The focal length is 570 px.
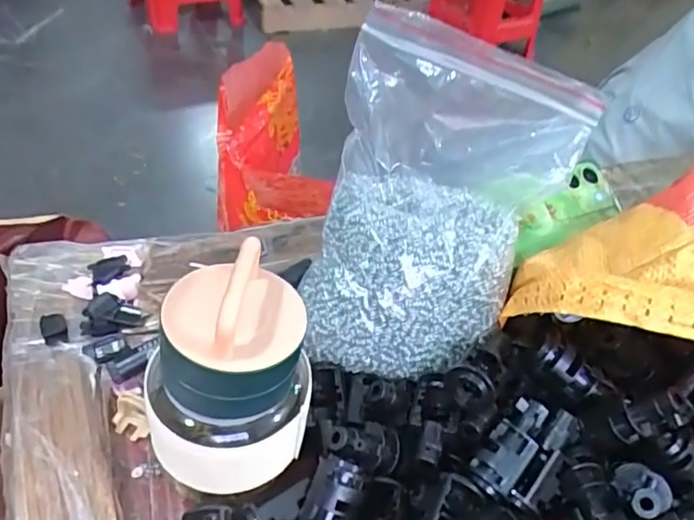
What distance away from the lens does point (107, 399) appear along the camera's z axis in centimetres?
31.7

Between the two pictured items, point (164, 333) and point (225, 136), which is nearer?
point (164, 333)

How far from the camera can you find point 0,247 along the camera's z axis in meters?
0.679

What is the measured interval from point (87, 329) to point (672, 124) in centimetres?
86.7

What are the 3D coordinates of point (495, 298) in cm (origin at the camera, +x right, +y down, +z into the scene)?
(8.4, 2.2, 32.2)

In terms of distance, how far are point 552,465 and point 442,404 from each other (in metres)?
0.067

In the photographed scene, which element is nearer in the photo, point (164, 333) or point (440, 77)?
point (164, 333)

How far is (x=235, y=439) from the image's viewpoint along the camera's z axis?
0.251 meters

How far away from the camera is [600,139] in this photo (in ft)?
3.138

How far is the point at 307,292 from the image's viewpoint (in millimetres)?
330

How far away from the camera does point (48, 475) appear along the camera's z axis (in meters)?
0.273

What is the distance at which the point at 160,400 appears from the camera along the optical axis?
262 mm

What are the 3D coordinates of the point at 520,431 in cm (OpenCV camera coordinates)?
(8.8, 8.6, 28.7)

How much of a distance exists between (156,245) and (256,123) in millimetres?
306

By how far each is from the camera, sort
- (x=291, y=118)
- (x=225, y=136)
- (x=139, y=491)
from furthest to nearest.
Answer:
(x=291, y=118)
(x=225, y=136)
(x=139, y=491)

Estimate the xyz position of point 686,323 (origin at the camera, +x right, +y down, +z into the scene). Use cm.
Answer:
(15.6, 2.9, 26.1)

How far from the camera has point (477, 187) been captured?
360 mm

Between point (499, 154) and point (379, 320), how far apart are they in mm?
133

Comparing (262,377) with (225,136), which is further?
(225,136)

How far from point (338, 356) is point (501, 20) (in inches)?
87.91

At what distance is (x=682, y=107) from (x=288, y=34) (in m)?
2.032

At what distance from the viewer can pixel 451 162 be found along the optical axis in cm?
34.2

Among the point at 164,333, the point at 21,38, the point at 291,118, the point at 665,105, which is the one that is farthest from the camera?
the point at 21,38
